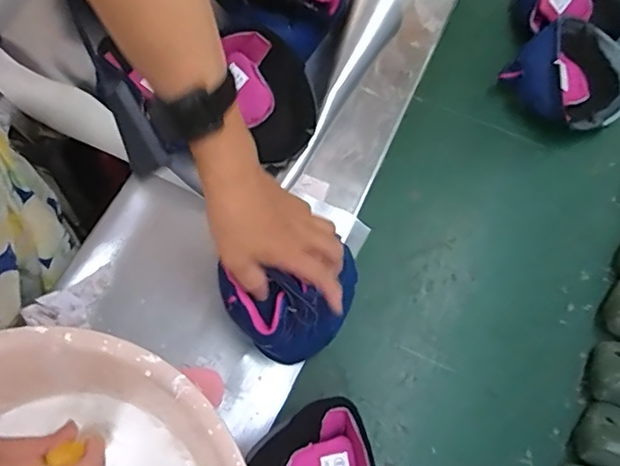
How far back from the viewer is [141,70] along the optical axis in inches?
15.59

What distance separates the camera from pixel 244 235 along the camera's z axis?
1.472ft

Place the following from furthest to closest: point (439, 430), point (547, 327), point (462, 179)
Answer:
1. point (462, 179)
2. point (547, 327)
3. point (439, 430)

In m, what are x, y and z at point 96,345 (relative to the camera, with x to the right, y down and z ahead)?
(-0.158, 0.083, 0.403)

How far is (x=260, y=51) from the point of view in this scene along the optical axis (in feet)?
1.985

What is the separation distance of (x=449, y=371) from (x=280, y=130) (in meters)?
0.310

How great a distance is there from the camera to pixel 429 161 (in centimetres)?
68.4

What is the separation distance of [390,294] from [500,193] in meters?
0.195

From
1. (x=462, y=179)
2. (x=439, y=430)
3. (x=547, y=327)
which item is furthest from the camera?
(x=462, y=179)

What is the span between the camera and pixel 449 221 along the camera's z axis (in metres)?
0.654

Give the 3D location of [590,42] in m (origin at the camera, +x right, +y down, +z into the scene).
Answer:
(0.349, -0.237, 0.735)

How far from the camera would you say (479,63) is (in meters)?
0.765

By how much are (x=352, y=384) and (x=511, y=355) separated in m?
0.173

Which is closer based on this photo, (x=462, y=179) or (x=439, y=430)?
(x=439, y=430)

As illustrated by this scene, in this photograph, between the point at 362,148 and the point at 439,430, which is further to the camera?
the point at 362,148

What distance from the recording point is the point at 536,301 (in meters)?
0.628

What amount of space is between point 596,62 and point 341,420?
1.838 ft

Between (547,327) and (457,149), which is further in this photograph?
(457,149)

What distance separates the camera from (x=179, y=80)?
38.5 centimetres

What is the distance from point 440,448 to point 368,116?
372 mm

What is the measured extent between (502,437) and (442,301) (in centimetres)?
14.6

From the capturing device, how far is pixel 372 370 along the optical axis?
570 mm

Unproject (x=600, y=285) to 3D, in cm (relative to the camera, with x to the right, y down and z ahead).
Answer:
(32.7, 6.0, 65.1)
